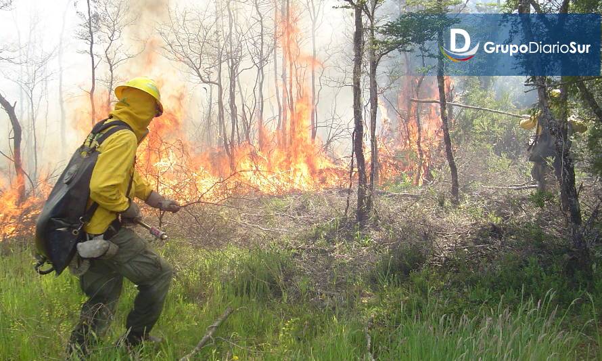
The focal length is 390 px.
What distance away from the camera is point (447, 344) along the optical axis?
241cm

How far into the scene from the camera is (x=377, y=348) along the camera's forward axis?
3125 millimetres

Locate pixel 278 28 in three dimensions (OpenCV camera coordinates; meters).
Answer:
(-0.91, -6.11, 15.59)

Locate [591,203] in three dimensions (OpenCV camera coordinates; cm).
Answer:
(421, 33, 560)

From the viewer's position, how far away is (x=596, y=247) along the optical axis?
4.17 m

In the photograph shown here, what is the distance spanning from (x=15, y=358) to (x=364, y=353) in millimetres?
2443

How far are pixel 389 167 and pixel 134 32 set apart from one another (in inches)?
370

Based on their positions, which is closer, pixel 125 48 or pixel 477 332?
pixel 477 332

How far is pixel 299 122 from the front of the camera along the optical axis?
12.8 meters

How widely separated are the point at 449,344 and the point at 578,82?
350 cm

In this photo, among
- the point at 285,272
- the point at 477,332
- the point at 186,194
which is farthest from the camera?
the point at 186,194

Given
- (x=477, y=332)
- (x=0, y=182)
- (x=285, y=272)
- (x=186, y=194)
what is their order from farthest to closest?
(x=0, y=182) → (x=186, y=194) → (x=285, y=272) → (x=477, y=332)

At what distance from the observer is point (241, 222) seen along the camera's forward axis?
6.38 m

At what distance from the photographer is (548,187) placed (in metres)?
7.18

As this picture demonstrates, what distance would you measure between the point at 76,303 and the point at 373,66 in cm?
579

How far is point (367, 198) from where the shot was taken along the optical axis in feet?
22.6

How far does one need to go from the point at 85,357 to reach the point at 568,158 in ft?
16.2

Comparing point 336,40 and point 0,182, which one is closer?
point 0,182

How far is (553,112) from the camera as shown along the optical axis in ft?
15.9

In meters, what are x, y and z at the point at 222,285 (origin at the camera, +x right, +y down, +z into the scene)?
(-0.90, 1.19, 4.40)

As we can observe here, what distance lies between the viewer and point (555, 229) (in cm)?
464

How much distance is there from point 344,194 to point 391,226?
3699 mm

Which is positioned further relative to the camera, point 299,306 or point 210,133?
point 210,133
